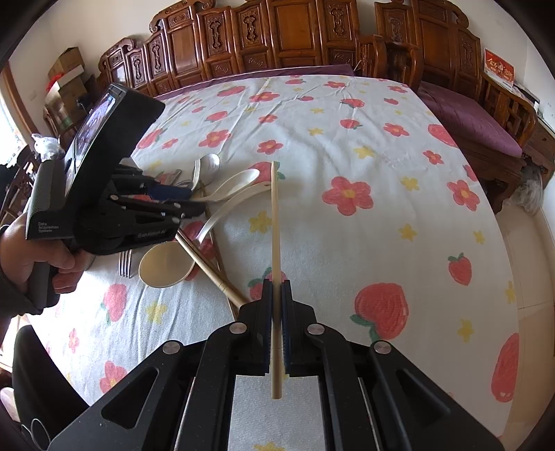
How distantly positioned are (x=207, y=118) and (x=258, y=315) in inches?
17.08

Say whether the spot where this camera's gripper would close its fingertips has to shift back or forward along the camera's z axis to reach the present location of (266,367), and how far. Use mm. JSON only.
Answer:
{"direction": "back", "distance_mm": 63}

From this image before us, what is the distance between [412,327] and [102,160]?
0.815ft

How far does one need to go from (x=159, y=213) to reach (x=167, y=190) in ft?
0.197

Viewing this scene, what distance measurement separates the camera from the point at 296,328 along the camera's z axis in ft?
0.268

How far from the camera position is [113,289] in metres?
0.197

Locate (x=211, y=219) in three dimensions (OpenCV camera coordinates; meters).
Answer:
(-0.064, -0.014, 0.204)

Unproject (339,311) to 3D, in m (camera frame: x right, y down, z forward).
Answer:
(0.051, 0.062, 0.157)

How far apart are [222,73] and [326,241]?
4.372 feet

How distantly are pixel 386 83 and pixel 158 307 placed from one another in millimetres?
682

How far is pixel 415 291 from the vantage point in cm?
15.3

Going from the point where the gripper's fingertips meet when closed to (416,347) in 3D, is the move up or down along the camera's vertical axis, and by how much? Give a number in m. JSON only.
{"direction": "down", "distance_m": 0.055}

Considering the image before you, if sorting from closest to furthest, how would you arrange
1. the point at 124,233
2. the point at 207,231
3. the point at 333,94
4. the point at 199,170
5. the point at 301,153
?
1. the point at 124,233
2. the point at 207,231
3. the point at 199,170
4. the point at 301,153
5. the point at 333,94

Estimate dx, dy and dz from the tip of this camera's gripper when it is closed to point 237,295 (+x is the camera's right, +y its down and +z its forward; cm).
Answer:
(-3.4, 1.5, 4.6)

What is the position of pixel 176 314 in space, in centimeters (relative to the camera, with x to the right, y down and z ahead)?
(-9.3, 7.5, 17.4)

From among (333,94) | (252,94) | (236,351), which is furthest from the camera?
(252,94)

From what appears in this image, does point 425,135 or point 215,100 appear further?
point 215,100

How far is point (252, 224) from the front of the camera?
21.7 cm

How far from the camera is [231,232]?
215mm

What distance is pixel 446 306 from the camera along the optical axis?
138 millimetres

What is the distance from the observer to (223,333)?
0.245 ft

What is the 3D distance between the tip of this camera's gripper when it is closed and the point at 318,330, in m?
0.054

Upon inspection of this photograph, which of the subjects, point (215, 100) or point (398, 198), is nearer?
point (398, 198)

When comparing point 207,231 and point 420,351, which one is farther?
point 207,231

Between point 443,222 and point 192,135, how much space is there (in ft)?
1.382

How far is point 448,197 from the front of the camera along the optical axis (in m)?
0.198

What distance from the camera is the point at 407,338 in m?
0.133
